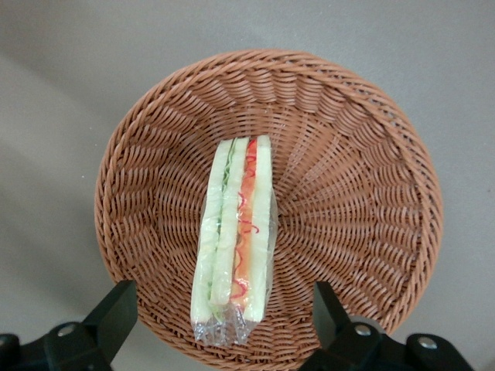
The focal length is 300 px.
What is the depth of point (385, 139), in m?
0.23
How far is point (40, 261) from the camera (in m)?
0.35
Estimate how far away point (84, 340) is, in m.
0.10
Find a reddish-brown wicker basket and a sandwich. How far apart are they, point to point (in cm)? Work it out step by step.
Reddish-brown wicker basket: at (151, 161), depth ≈ 28.3 cm
Sandwich: at (235, 235), depth ≈ 21.3 cm
Difference in the image plane ≈ 10.1 cm
Depth difference = 28.3 − 21.3 = 7.0 cm
Straight-line distance = √(difference in the image plane² + depth difference²) = √(10.1² + 7.0²) = 12.3 cm
